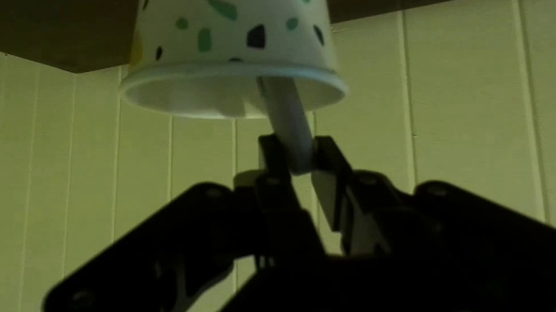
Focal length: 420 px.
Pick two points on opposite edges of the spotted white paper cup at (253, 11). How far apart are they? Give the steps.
Real size ≈ 7.1 cm
Edges: (137, 11), (327, 11)
Size in pixels = 327 - 137 = 190 px
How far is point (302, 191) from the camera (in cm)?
12.2
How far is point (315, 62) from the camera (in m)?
0.140
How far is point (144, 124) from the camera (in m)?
0.499
